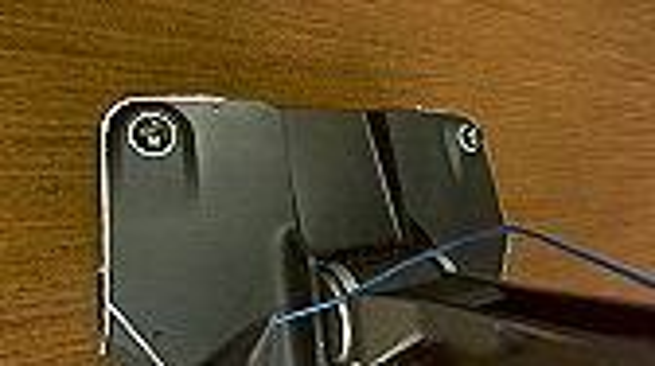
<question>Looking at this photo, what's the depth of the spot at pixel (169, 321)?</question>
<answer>40.2 cm</answer>
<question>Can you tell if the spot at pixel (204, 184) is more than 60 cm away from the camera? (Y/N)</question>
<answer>N</answer>
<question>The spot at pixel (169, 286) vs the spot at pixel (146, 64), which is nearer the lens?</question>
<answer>The spot at pixel (169, 286)</answer>
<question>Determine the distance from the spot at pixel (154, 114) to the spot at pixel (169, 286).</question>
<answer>20.6 cm</answer>
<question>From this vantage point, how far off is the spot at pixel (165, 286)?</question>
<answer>40.9 cm</answer>
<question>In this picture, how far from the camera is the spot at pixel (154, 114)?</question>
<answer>43.0 cm</answer>
